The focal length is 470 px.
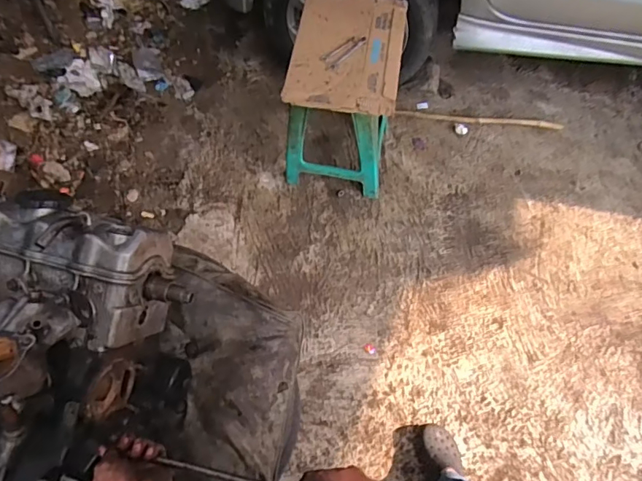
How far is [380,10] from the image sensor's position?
1.288m

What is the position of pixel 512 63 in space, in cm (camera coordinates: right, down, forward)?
(73.7, -68.1, 179.3)

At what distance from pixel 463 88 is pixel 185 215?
3.659ft

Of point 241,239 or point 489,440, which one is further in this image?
point 241,239

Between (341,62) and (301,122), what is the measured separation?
0.203 m

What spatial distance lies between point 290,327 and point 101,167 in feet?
3.559

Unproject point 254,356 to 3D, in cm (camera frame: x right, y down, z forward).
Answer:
(-11.5, 19.9, 80.3)

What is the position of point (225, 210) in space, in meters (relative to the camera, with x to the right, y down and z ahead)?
(-0.318, -0.101, 1.560)

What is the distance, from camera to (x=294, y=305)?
1.423 meters

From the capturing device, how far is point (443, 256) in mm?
1489

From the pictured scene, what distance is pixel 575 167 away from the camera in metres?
1.599

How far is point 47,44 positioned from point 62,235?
55.90 inches

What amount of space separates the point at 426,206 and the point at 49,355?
123.5 cm

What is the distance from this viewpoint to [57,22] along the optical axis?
1662mm

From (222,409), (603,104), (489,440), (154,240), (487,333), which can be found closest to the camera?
(154,240)

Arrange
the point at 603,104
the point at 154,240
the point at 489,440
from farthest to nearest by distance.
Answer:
the point at 603,104, the point at 489,440, the point at 154,240

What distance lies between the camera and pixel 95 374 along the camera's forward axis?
58.1 centimetres

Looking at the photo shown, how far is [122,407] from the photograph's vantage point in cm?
63.5

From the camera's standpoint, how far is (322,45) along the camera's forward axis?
125.5cm

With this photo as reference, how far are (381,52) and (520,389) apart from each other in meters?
0.999

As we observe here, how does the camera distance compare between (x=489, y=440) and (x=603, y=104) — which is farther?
(x=603, y=104)

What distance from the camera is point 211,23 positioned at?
184.5 centimetres

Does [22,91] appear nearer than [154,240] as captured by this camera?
No
